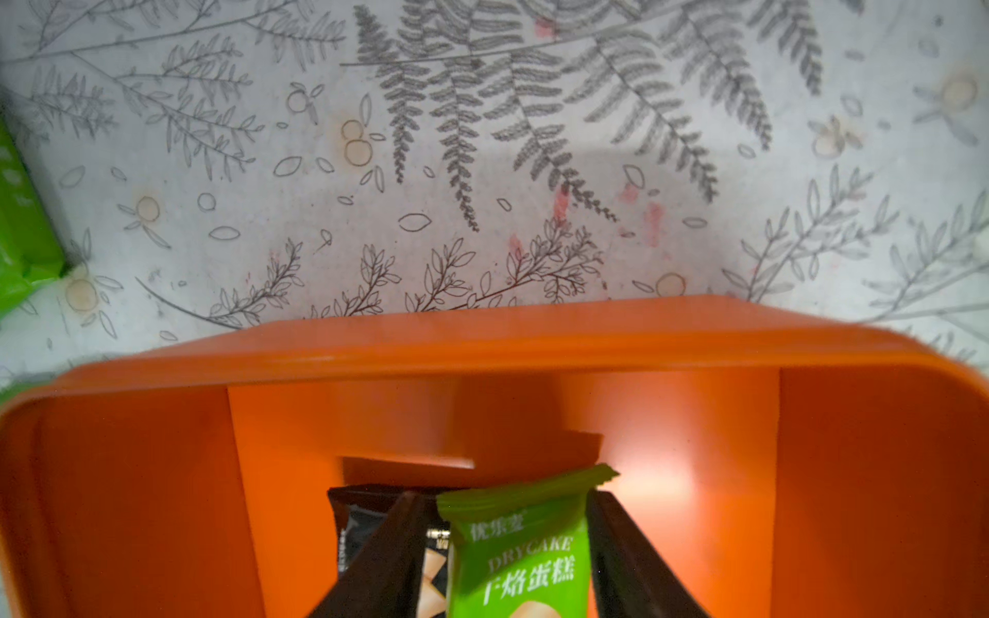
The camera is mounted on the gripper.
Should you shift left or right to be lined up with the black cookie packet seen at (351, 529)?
left
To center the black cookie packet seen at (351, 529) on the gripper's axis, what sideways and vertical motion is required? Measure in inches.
1.9 inches left and 0.8 inches down
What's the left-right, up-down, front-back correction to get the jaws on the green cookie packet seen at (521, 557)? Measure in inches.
0.2 inches right, 0.5 inches down and 0.2 inches back
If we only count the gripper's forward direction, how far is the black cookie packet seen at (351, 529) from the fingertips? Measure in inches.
about 0.3 inches
